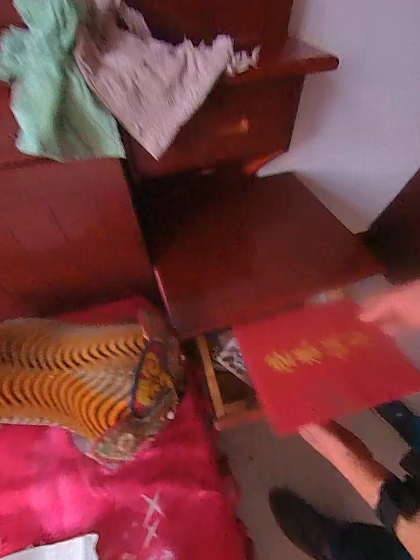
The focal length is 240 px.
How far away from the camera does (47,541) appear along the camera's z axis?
0.871 ft

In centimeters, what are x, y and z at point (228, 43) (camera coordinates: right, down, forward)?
(2.1, -28.6, 28.1)

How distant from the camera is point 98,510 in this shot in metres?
0.280

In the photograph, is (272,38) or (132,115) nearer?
(132,115)

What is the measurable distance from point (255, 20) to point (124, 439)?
62.2cm

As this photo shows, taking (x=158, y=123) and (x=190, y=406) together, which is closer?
(x=158, y=123)

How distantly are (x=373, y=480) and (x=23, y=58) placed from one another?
664mm

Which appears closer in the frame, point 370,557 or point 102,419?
point 102,419

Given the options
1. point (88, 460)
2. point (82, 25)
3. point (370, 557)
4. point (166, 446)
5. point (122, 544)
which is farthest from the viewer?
point (370, 557)

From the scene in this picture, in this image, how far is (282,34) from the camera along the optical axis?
1.323ft

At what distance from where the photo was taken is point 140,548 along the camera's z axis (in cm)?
27.4

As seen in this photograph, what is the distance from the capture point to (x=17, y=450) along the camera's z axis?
0.995 ft

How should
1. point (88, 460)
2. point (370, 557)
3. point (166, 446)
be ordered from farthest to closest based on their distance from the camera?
point (370, 557)
point (166, 446)
point (88, 460)

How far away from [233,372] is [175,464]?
0.568 ft

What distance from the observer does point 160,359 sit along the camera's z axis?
0.314m

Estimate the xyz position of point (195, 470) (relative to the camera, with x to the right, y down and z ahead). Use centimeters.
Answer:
(-2.3, 28.1, 35.8)

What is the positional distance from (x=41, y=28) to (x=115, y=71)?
0.081 metres

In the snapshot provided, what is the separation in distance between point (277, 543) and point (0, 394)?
78.8 cm

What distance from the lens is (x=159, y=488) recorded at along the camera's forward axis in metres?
0.315

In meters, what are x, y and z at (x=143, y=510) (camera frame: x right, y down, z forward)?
(-0.082, 0.280, 0.292)

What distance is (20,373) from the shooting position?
0.296m

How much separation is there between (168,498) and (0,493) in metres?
0.205

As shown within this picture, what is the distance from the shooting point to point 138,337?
32.0 centimetres
